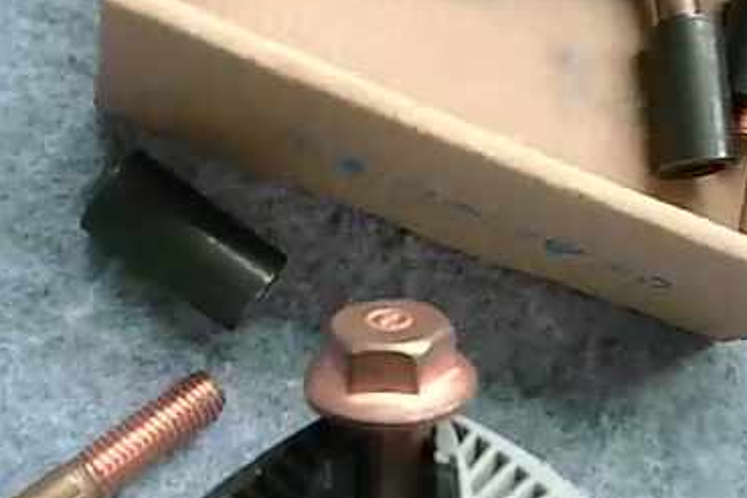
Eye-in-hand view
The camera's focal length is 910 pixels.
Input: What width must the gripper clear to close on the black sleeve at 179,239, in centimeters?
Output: 1.8 cm
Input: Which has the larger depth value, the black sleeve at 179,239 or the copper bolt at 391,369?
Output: the black sleeve
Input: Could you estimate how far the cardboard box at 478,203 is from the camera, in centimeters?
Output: 16.5 cm
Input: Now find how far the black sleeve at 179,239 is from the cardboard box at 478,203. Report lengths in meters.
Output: 0.054 m
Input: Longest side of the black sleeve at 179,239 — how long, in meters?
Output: 0.034 m
